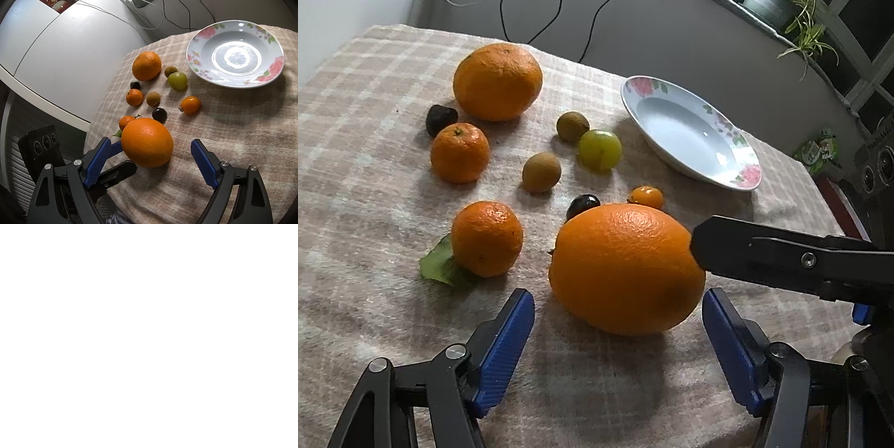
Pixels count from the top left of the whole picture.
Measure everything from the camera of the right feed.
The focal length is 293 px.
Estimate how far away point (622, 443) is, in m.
0.111
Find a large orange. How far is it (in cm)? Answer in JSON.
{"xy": [626, 268], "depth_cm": 11.5}
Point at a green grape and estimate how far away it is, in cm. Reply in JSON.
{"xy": [599, 149], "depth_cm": 21.6}
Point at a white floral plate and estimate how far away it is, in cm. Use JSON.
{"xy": [739, 176], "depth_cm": 29.3}
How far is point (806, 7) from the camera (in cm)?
46.2
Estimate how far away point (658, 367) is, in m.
0.148
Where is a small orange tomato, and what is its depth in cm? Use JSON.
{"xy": [647, 196], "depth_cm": 20.7}
